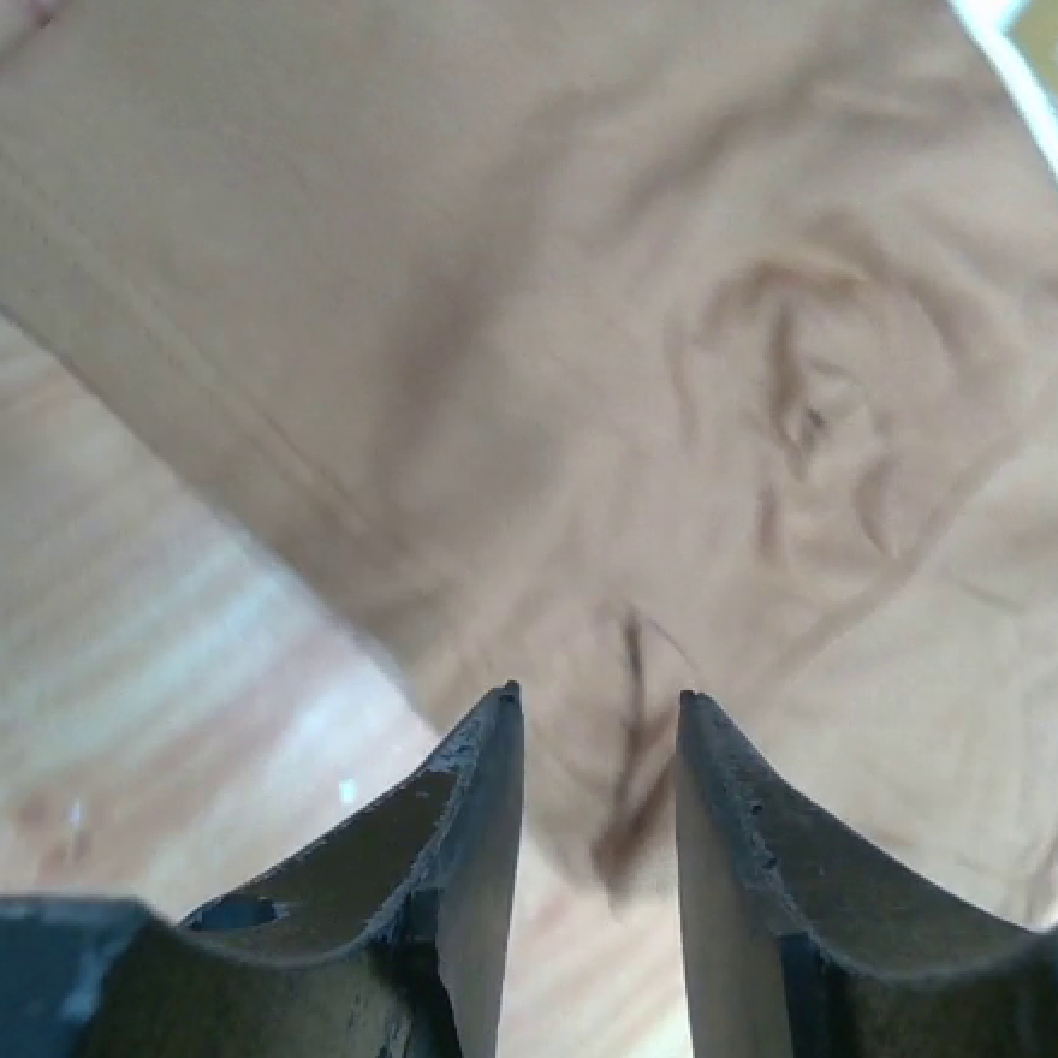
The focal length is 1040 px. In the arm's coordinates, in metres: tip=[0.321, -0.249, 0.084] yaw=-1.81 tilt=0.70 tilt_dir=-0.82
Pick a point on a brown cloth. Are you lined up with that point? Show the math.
Brown cloth: at (599, 301)
Where the gripper would land if it went straight down: (454, 571)
Error right in the picture ≈ 0.029 m
Error up in the picture ≈ 0.052 m
Picture right, in the arm's axes = (cos(yaw), sin(yaw)) = (cos(-1.81), sin(-1.81)) = (-0.237, -0.972)
Picture up, in the arm's axes = (-sin(yaw), cos(yaw)) = (0.972, -0.237)
Move = error right × picture right + error up × picture up = 0.029 × (-0.237, -0.972) + 0.052 × (0.972, -0.237) = (0.044, -0.041) m
Goal = tip + move = (0.321, -0.249) + (0.044, -0.041) = (0.365, -0.290) m
Distance to move = √(0.044² + (-0.041)²) = 0.060 m
Lined up (within 0.02 m)? 0.060 ≥ 0.02, so no
